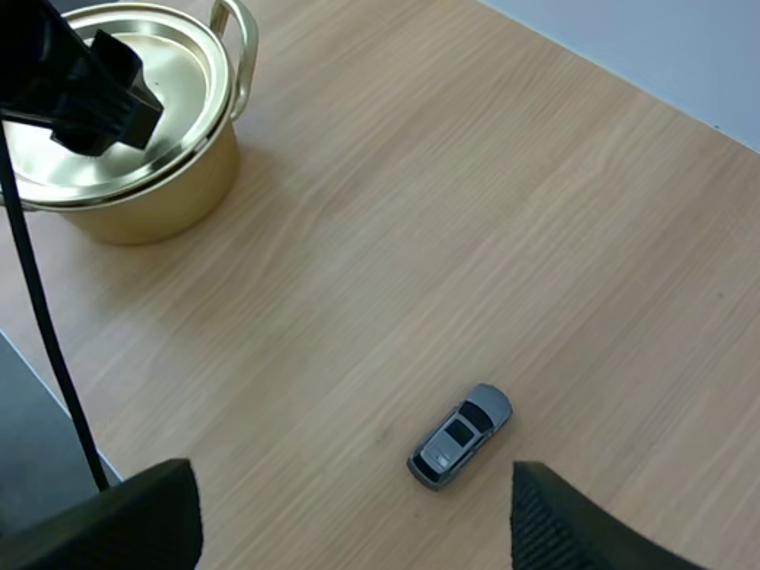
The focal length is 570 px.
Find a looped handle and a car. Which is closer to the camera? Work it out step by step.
Looped handle: at (225, 5), depth ≈ 36.2 cm
Car: at (439, 458), depth ≈ 30.1 cm
Compare the depths: 30.1 < 36.2
Closer to the camera: car
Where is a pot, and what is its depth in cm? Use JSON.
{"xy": [127, 198], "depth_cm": 32.6}
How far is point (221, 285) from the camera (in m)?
0.38
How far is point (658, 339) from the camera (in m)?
0.35
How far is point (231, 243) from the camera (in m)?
0.39
